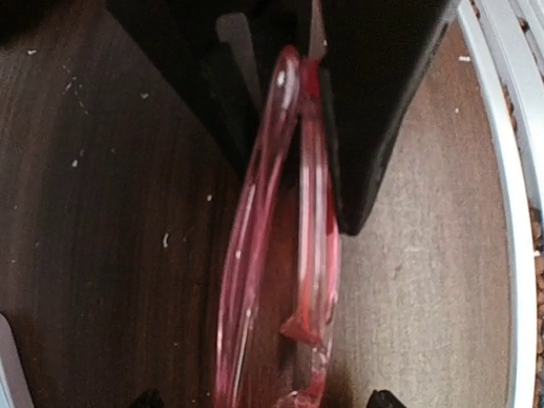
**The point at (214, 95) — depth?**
approx. 76 mm

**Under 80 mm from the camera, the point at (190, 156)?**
no

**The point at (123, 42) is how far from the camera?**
approx. 164 mm

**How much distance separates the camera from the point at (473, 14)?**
approx. 155 mm

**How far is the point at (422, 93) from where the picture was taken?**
approx. 141 mm

